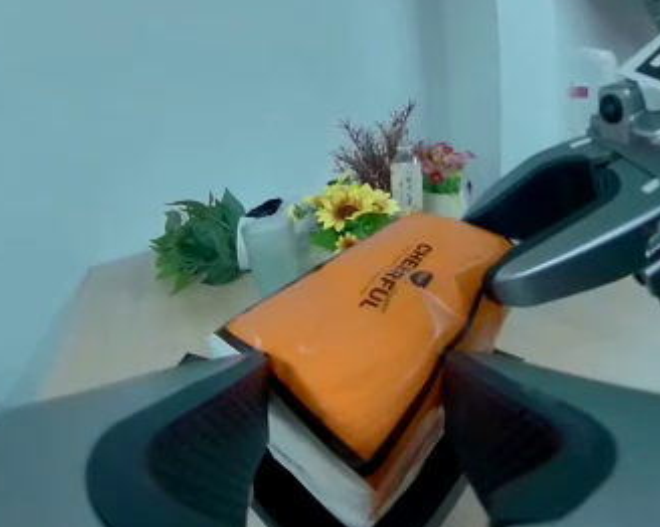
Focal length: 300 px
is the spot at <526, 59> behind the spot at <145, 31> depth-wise yep
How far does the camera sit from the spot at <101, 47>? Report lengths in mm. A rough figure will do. 544 mm
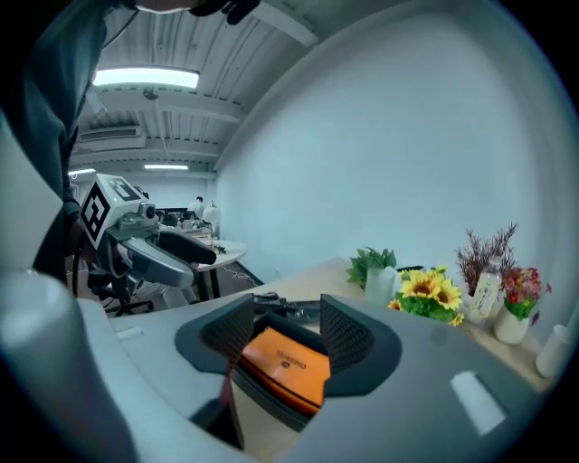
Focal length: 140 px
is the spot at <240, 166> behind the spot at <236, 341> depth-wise yep
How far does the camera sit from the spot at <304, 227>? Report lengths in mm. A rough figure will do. 1211 mm
